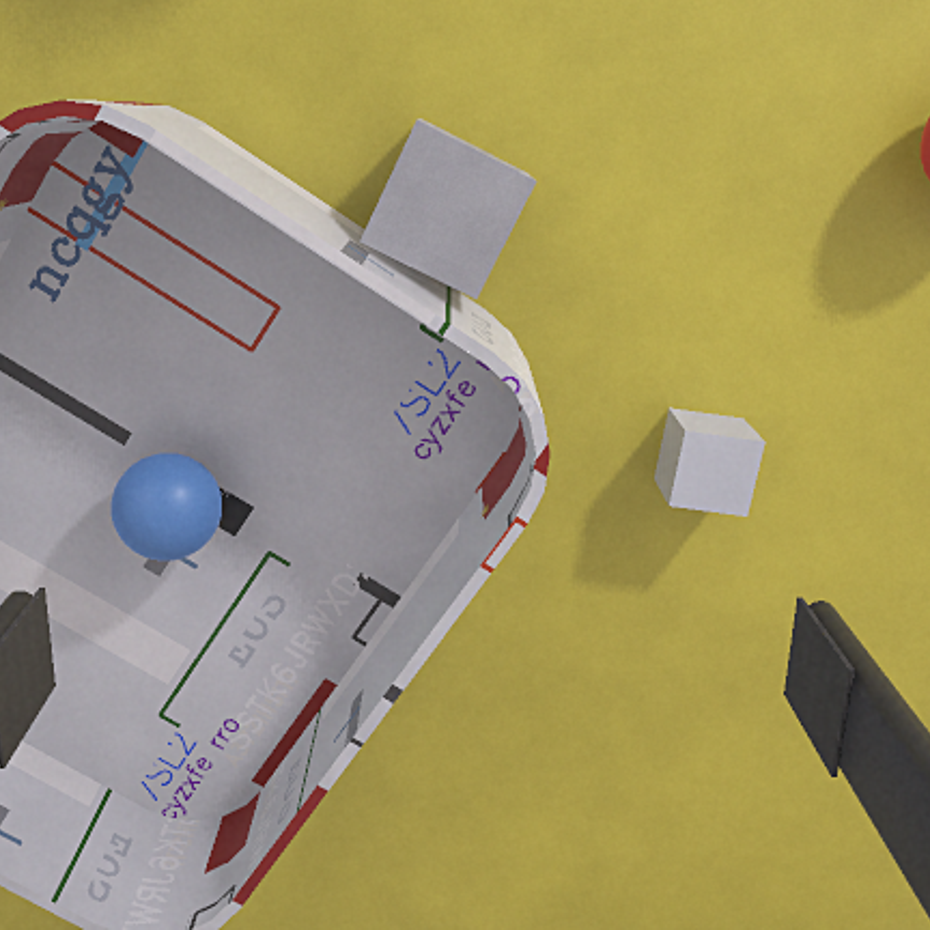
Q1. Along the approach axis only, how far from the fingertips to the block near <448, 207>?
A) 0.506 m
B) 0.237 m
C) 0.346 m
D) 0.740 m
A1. B

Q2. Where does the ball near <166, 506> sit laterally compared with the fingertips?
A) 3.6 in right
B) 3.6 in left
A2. B

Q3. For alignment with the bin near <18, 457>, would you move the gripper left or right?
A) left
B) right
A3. A

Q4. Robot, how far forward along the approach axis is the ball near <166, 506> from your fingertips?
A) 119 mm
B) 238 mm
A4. B

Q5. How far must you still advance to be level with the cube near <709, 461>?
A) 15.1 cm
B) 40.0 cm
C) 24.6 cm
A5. C

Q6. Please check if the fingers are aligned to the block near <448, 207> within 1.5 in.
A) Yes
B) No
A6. A

